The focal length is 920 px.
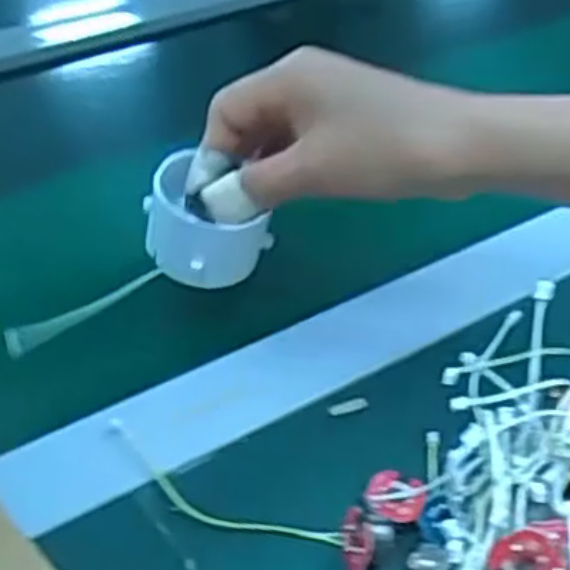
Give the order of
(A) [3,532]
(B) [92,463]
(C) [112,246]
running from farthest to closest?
(C) [112,246], (B) [92,463], (A) [3,532]

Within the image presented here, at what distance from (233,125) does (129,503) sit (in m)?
0.157

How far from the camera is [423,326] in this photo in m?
0.404

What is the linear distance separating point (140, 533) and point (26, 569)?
0.075 metres

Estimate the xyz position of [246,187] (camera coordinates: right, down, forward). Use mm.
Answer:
(-15, -38, 363)

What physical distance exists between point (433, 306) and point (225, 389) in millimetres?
105

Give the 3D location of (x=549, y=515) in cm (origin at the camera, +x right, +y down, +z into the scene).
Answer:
(8.0, 7.0, 28.0)

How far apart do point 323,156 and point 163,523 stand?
146 millimetres

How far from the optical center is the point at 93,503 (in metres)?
0.326

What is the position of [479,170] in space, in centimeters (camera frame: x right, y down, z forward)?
(7.1, -4.1, 33.5)

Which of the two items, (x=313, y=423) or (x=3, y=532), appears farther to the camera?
(x=313, y=423)

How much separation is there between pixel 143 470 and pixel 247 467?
0.039 metres

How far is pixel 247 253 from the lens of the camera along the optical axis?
0.390 meters

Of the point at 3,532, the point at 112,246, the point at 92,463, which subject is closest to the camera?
the point at 3,532

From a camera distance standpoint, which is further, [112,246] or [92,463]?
[112,246]

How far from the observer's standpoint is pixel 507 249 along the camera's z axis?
441 millimetres

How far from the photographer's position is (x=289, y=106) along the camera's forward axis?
36.2 cm

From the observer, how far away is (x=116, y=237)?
46.5cm

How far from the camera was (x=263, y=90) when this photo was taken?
14.31 inches

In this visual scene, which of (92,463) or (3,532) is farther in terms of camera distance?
(92,463)

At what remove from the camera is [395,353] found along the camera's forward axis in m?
0.389

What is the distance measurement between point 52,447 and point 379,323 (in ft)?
0.483

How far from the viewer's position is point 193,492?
330mm
